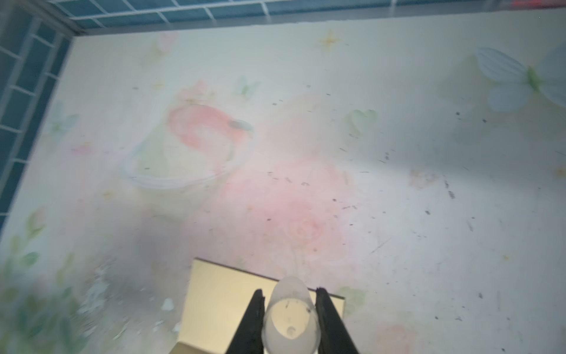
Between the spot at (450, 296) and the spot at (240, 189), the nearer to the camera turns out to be the spot at (450, 296).
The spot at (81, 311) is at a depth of 34.4 centimetres.
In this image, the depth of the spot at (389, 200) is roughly 24.9 centimetres.
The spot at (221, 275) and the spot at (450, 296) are 28.1 centimetres apart.
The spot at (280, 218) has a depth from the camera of 28.1 centimetres.
